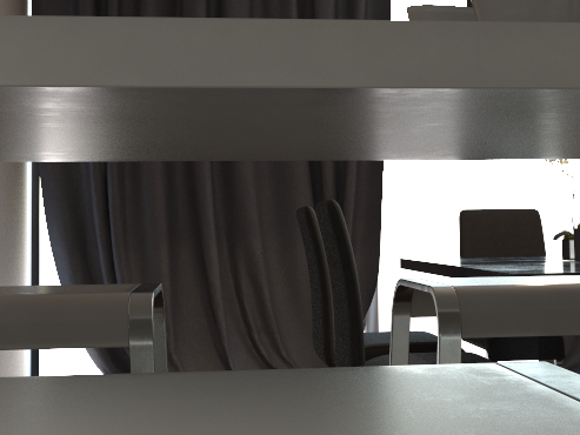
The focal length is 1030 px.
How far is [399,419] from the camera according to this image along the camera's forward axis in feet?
1.36

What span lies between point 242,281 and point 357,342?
2955mm

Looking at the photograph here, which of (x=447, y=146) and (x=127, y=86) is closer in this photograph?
(x=127, y=86)

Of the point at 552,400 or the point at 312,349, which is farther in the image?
the point at 312,349

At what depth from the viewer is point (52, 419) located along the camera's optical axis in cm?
43

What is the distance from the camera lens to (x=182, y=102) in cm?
67

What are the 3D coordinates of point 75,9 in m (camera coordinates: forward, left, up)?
(5.71, 1.18, 1.14)

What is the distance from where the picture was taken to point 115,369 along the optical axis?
5.69 m

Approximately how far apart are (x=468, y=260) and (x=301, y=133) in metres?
3.03

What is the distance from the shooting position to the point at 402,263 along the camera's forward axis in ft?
13.7

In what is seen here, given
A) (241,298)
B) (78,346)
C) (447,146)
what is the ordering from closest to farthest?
(447,146) < (78,346) < (241,298)

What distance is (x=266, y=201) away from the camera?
19.3 ft

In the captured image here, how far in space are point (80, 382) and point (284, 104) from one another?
0.24m

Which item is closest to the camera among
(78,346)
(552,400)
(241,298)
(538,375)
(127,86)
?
(552,400)

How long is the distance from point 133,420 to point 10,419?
0.17 ft

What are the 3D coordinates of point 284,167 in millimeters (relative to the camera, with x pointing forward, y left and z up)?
(5845, 31, 284)

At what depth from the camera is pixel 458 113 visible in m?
0.74

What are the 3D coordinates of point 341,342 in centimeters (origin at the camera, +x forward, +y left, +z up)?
(300, -15, -36)

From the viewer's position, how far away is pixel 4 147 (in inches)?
39.6

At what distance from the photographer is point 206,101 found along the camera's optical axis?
0.67 metres

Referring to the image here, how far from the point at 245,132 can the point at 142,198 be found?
189 inches

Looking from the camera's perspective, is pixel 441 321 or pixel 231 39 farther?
pixel 441 321

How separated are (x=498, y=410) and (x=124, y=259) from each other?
17.2 feet
